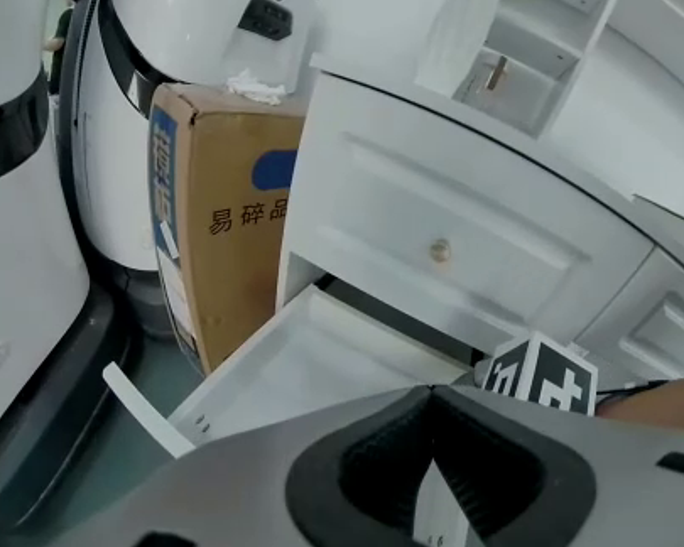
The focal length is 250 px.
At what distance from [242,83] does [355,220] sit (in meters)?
0.284

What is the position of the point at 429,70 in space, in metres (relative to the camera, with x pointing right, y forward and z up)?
(0.093, 0.259, 0.261)

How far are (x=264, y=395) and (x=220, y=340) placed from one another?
0.222 metres

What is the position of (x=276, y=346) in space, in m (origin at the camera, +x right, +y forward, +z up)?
(-0.106, 0.412, -0.114)

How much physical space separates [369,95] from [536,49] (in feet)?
1.588

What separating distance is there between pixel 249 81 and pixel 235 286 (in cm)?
33.6

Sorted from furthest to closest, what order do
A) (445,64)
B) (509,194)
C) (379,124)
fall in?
(445,64), (379,124), (509,194)

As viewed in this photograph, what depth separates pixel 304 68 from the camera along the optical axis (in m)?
0.755

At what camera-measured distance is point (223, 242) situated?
1.347 ft

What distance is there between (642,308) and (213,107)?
1.763ft

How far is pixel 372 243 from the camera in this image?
28.2 centimetres

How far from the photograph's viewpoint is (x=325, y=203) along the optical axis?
290 mm

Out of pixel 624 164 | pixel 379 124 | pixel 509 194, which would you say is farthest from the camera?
pixel 624 164

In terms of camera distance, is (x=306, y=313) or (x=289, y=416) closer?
(x=289, y=416)

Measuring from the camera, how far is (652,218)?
11.7 centimetres

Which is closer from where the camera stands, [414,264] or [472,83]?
[414,264]

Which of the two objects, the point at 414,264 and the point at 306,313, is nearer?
the point at 414,264

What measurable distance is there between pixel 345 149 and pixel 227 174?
0.185 m

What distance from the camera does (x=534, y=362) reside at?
0.132 meters

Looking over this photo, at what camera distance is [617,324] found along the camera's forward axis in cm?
17.1

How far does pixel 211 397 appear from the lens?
0.290m

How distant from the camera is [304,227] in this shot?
0.319 metres

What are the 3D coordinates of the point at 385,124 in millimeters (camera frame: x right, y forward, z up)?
(34, 218, 140)
